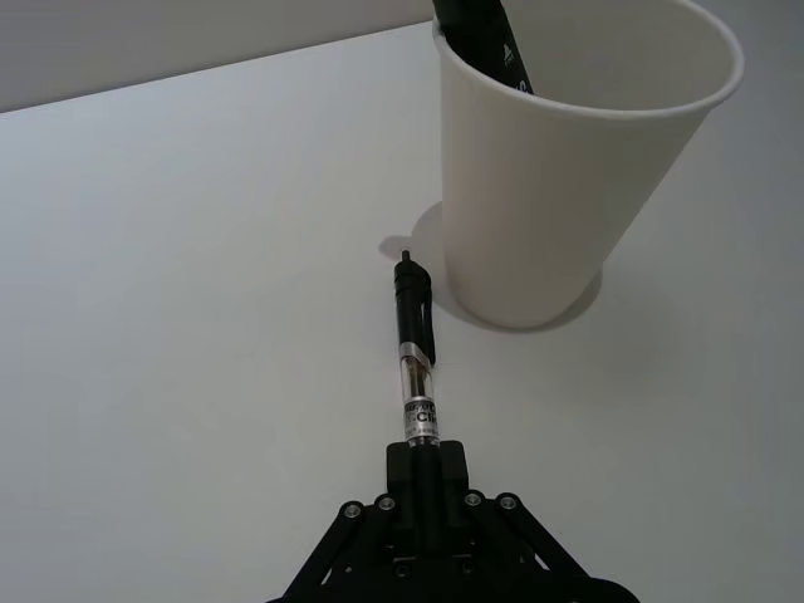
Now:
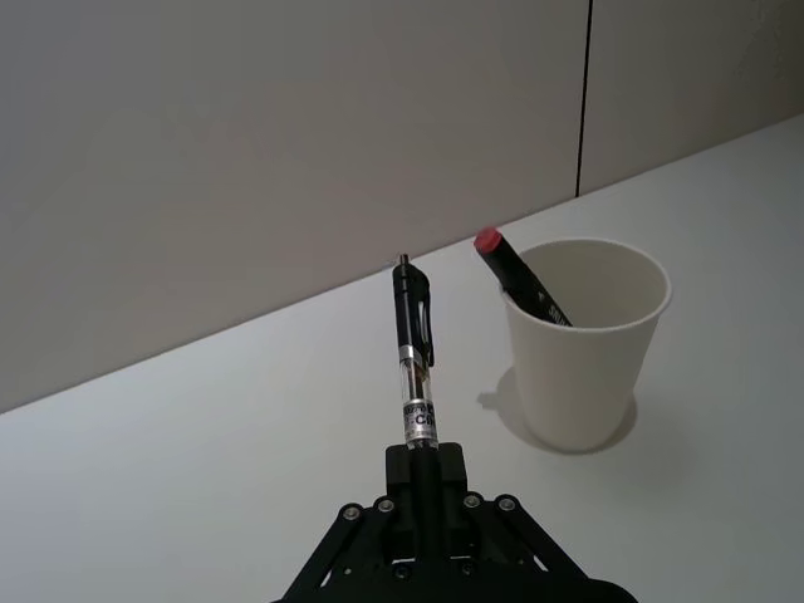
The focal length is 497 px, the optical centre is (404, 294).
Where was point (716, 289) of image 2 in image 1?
[717, 126]
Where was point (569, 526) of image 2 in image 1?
[498, 437]
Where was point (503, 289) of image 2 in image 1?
[439, 29]
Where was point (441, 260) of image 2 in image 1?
[355, 50]
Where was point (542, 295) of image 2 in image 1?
[509, 53]
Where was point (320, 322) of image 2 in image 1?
[163, 118]
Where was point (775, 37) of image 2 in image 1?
out of view
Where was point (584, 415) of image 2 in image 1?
[544, 275]
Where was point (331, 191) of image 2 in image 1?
out of view
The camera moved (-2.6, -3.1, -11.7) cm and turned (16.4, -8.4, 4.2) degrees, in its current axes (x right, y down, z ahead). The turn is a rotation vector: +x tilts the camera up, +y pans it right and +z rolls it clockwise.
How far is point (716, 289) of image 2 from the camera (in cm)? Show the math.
In image 1: (717, 126)
Lens distortion: small
With the camera's turn undone = (717, 126) rotated by (-16.4, 8.4, -4.2) degrees = (796, 239)
Parallax in x = 796 - 716 = 80 px
Pixels from centre = 796 - 404 = 392 px
Depth = (focal length · move right - pixels from centre · move ahead) / parallax = (497 · (-2.6) - 392 · (-11.7)) / 80 = (-1292.2 - (-4586.4)) / 80 = 3294.2 / 80 = 41.2 cm
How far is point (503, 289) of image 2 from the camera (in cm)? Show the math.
In image 1: (439, 29)
Lens distortion: small
With the camera's turn undone = (439, 29) rotated by (-16.4, 8.4, -4.2) degrees = (493, 184)
Parallax in y = 184 - 289 = -105 px
Pixels from centre = 184 - 294 = -110 px
Depth = (focal length · move down - pixels from centre · move ahead) / parallax = (497 · (-3.1) - (-110) · (-11.7)) / (-105) = (-1540.7 - 1287) / (-105) = -2827.7 / (-105) = 26.9 cm
